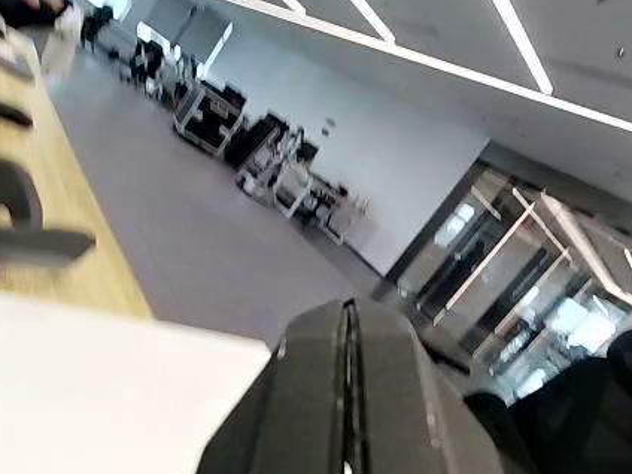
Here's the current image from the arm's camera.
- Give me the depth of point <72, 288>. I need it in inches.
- 21.2 inches
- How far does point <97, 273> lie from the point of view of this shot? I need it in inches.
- 23.6 inches
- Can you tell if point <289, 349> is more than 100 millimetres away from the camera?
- no
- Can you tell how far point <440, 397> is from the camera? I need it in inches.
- 2.5 inches
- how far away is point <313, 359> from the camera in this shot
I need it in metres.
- 0.069 metres
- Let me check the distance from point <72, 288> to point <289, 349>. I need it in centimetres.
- 54.3 centimetres
